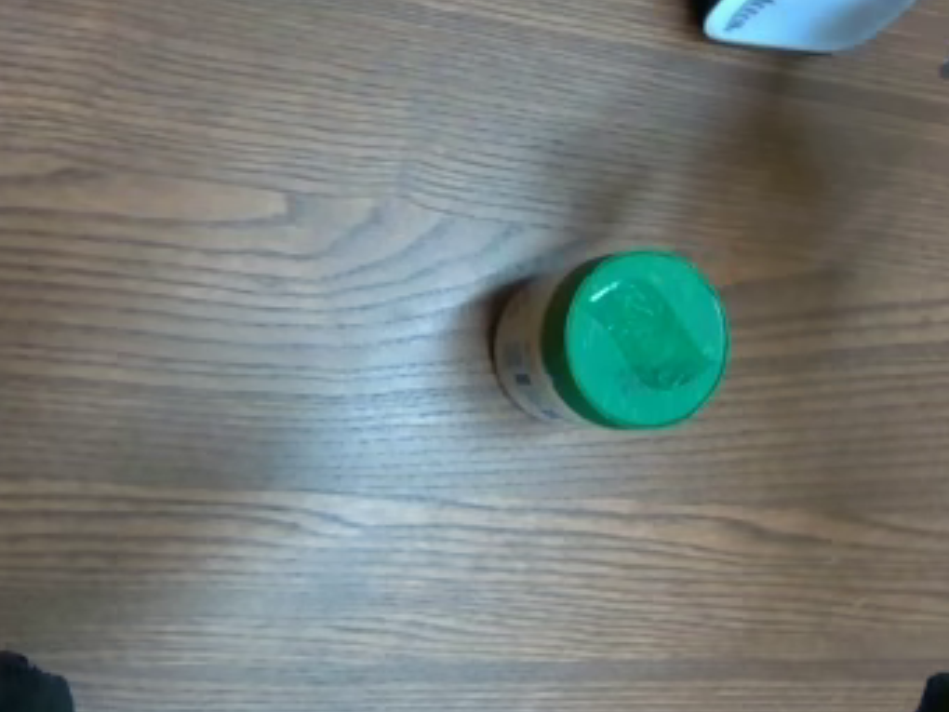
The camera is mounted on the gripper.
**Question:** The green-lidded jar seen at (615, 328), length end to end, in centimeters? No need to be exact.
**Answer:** ~9 cm

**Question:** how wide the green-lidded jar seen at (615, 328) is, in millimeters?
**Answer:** ~60 mm

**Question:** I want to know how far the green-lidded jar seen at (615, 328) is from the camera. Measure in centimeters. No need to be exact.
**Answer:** ~32 cm

